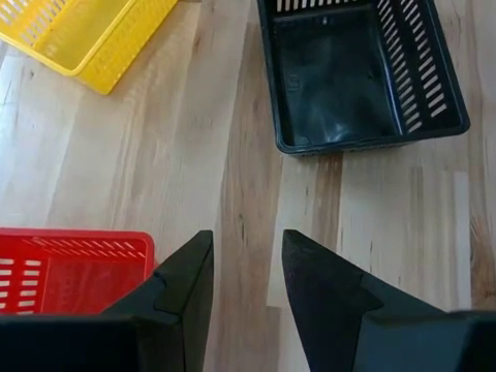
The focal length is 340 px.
* **the black basket near 365,89 distance from fingertips (cm):** 21.1
* **claw tip to the yellow basket near 85,36 distance (cm):** 29.0
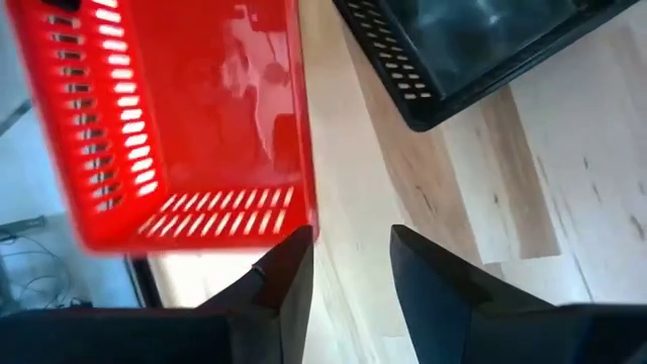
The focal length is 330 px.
* **the black basket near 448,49 distance from fingertips (cm):** 15.7
